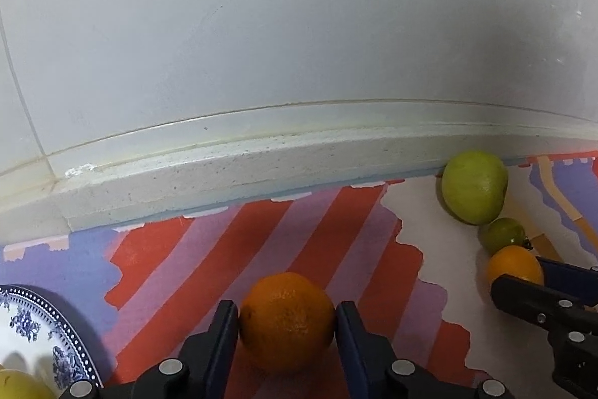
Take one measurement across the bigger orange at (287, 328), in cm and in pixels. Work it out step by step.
Physical size ≈ 3.9 cm
Edges: (286, 271), (288, 373)
Size in pixels = √((288 - 286)² + (373 - 271)²) = 102 px
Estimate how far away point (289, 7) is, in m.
0.126
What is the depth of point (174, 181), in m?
0.168
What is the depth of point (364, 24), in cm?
14.0
